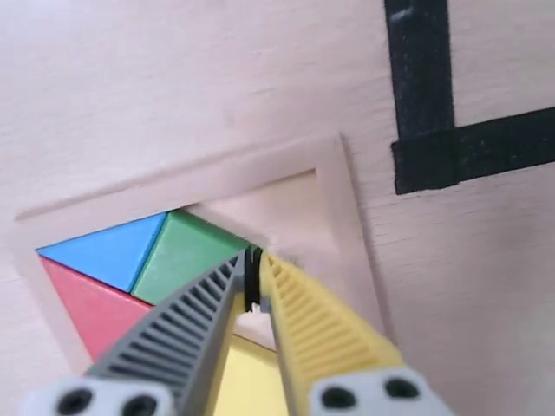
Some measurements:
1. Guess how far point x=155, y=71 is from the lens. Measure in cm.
12.5
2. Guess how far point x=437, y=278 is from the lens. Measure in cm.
15.0
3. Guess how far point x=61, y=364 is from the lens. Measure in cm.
16.4
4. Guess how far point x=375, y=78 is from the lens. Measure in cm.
12.6
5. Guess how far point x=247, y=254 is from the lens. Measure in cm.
12.6
